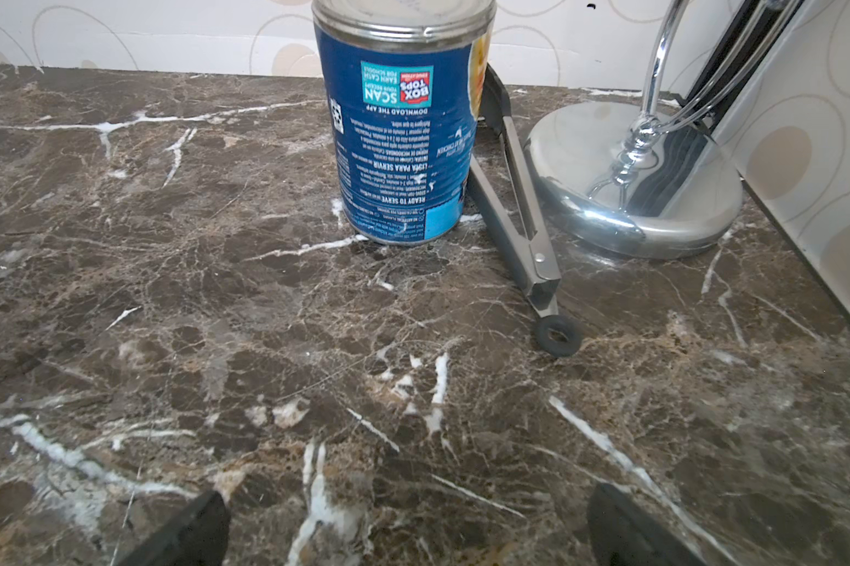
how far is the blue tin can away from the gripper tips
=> 14.9 centimeters.
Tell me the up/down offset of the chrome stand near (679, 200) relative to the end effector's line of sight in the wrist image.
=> Up by 3.5 centimeters.
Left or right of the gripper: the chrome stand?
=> Right.
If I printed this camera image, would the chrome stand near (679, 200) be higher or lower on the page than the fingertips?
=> Higher.
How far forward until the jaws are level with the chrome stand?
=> 17.8 centimeters.
